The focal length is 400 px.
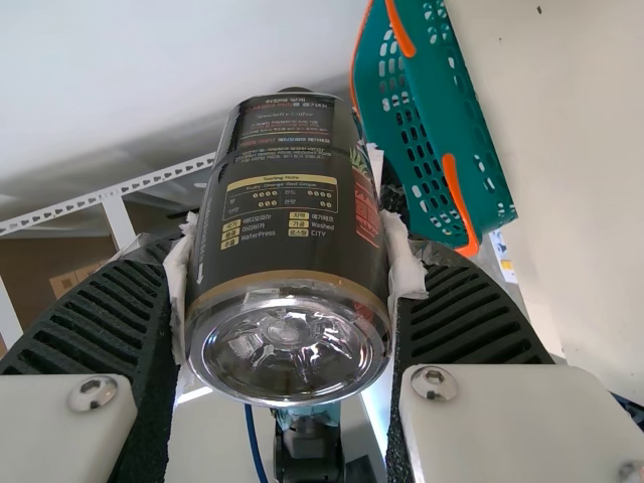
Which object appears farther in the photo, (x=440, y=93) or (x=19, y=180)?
(x=19, y=180)

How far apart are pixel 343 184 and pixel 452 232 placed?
608 mm

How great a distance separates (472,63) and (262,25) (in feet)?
1.40

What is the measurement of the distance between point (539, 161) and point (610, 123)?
0.309ft

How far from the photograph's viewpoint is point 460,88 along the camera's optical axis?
1.549 feet

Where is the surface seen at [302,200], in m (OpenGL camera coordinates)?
(-0.005, 0.010, -0.102)

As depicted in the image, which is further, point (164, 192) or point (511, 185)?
point (164, 192)

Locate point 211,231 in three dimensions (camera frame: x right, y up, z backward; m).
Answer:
(-0.029, 0.002, -0.103)

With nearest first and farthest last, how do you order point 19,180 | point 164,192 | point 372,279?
point 372,279 → point 19,180 → point 164,192

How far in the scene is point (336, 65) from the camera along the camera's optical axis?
96.9 cm

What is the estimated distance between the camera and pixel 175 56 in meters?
0.71

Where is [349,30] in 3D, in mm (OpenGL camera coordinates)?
(56, 445, -830)

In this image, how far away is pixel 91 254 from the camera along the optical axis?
148.1cm

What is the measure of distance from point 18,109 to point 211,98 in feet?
1.25

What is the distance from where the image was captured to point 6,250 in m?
1.11

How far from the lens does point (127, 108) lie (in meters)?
0.84

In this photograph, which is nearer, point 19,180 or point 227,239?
point 227,239

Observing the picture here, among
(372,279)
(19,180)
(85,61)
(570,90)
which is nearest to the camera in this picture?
(372,279)

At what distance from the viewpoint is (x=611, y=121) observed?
0.994ft

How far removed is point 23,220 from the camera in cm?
103.1

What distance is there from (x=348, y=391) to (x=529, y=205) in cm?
40.9

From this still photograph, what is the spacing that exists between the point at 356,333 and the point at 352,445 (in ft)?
8.85

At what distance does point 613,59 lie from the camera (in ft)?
0.93
